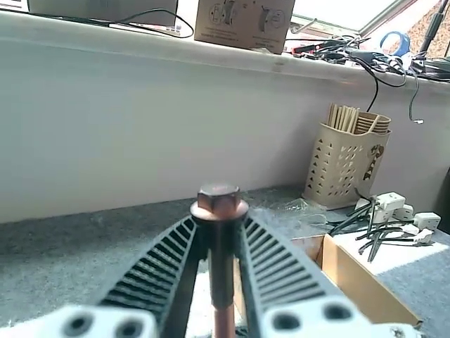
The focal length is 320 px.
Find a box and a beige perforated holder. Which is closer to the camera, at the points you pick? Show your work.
Box: at (255, 24), depth ≈ 53.7 cm
Beige perforated holder: at (346, 160), depth ≈ 61.9 cm
Comparison: 53.7 < 61.9
Closer: box
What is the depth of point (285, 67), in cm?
55.4
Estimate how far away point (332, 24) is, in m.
1.006
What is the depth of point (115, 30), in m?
0.384
